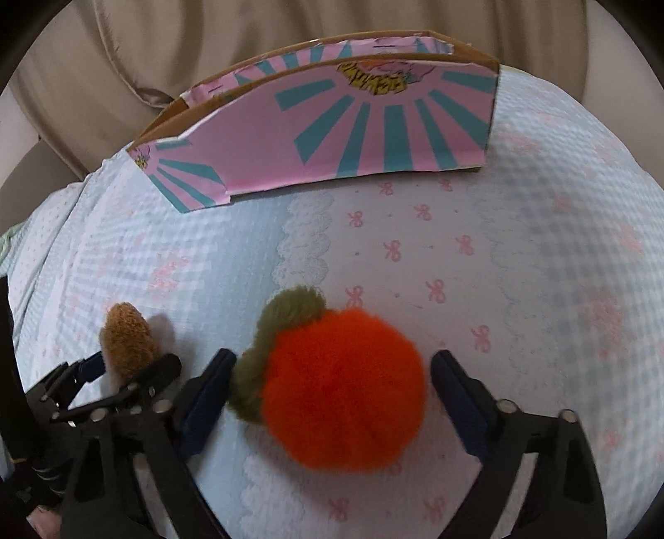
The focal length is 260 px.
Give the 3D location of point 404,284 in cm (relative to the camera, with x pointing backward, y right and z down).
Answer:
(-14.5, 4.2, 0.2)

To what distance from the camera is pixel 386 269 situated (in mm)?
152

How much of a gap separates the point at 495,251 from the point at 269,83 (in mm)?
181

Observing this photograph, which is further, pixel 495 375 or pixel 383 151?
pixel 383 151

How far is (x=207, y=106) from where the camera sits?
13.2cm

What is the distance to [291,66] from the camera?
8.87 inches

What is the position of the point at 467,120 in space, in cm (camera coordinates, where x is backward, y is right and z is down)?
(-13.5, 9.5, -11.4)

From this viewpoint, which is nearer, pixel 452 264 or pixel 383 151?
pixel 452 264

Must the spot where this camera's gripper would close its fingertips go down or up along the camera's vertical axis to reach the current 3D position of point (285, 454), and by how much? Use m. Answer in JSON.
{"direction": "down", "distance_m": 0.055}

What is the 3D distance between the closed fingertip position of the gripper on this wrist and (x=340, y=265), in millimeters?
56

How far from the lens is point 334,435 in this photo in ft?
0.247

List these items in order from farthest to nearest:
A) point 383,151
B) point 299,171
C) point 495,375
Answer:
point 299,171 → point 383,151 → point 495,375

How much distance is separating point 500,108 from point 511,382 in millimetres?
332

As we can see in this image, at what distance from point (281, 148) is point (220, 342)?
146mm

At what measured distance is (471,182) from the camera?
0.559 feet

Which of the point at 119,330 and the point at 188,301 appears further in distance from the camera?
the point at 188,301

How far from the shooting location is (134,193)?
0.319 metres

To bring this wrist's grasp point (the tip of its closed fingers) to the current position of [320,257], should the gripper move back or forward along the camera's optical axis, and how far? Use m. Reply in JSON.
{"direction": "forward", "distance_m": 0.039}

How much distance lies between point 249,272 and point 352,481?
14.9 cm

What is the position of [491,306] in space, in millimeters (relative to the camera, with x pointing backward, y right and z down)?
(-124, 91, 14)

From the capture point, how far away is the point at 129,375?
115 millimetres

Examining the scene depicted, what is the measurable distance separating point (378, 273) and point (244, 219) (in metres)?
0.127

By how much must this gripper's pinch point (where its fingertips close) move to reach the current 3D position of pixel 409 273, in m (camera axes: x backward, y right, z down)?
(-0.018, 0.045, -0.041)

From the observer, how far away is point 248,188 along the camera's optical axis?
0.674 ft

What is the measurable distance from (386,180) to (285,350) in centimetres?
15.7

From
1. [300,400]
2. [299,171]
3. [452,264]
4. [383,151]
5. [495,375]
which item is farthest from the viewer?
[299,171]

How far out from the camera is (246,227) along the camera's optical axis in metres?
0.201
